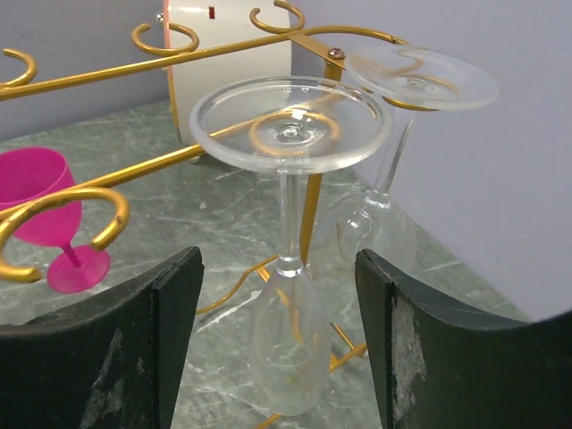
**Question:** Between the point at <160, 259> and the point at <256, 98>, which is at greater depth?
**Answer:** The farther one is the point at <160, 259>.

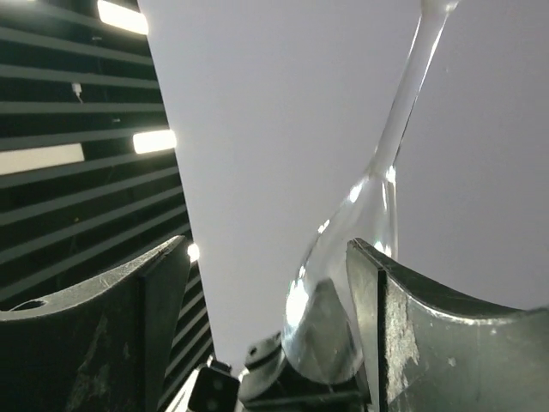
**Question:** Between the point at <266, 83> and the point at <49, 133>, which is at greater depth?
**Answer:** The farther one is the point at <49, 133>.

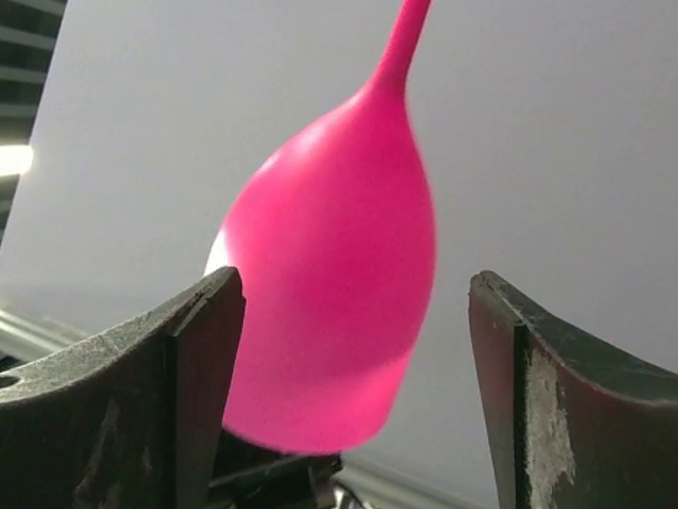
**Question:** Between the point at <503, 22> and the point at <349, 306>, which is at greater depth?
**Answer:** The farther one is the point at <503, 22>.

